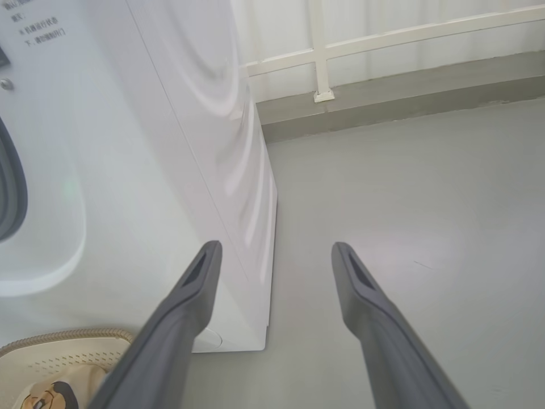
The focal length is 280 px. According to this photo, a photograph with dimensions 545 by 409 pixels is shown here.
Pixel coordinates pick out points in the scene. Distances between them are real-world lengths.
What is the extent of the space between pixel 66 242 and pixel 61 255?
2.9 cm

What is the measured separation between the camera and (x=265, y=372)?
1.359 ft

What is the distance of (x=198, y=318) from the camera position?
0.268 ft

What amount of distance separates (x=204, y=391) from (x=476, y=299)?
0.46m

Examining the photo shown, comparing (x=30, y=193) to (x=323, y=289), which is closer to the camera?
(x=30, y=193)

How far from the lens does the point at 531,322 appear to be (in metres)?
0.39

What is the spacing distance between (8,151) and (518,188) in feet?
2.79

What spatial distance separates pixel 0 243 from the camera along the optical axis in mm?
324

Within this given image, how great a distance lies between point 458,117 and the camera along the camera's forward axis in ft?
2.95

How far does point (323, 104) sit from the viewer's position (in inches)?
41.23

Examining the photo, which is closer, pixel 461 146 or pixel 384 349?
pixel 384 349

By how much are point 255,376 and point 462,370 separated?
0.29 m

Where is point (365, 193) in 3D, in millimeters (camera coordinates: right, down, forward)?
(232, -26, 709)

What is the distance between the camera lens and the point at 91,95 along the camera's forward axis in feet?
0.62

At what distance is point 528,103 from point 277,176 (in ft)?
2.66

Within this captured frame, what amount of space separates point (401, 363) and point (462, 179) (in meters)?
0.75

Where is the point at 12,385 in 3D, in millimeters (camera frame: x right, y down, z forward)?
(-407, 282, 390)

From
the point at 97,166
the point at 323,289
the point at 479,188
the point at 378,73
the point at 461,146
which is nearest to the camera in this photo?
the point at 97,166

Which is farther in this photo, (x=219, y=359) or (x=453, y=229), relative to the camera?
(x=453, y=229)

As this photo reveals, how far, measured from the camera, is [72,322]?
390mm

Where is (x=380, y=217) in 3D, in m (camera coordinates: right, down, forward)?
(0.242, 0.029, 0.631)

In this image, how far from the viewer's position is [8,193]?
27.0 cm

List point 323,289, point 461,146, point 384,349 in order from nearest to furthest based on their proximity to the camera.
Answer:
point 384,349 → point 323,289 → point 461,146
